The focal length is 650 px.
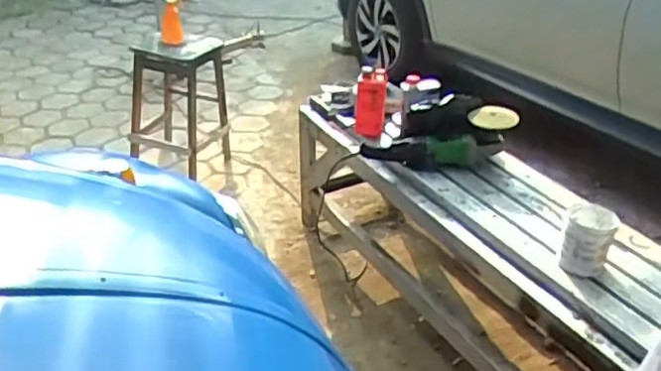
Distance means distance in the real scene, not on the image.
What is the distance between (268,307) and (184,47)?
4.291 feet

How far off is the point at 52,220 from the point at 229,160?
1.570 m

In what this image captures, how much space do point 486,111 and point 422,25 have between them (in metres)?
1.064

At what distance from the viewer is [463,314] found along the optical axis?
1.975 m

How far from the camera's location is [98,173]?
4.209ft

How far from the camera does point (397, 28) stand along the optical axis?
8.351ft

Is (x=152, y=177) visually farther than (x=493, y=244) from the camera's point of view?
No

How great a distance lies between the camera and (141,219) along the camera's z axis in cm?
116.6

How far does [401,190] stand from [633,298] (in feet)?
2.097

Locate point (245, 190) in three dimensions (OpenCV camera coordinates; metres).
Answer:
(-0.334, 0.021, 2.547)

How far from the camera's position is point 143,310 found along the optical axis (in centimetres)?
91.7

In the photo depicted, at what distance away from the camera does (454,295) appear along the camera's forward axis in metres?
2.061

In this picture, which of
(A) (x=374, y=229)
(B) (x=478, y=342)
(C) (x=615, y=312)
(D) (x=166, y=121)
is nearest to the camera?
(C) (x=615, y=312)

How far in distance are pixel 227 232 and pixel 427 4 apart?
62.11 inches

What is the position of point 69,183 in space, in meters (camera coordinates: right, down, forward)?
(-0.472, -0.004, 1.173)

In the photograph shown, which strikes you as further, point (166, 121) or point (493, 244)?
point (166, 121)

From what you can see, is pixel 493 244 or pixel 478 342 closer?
pixel 493 244

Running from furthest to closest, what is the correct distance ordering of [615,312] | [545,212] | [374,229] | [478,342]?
[374,229] → [478,342] → [545,212] → [615,312]

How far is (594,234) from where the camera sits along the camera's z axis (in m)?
1.372

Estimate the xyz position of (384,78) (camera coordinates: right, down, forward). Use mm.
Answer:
(151, -299, 1813)

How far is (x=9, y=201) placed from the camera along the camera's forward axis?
3.558ft

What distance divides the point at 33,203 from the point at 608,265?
1.177 meters

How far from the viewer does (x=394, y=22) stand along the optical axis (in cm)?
256.3
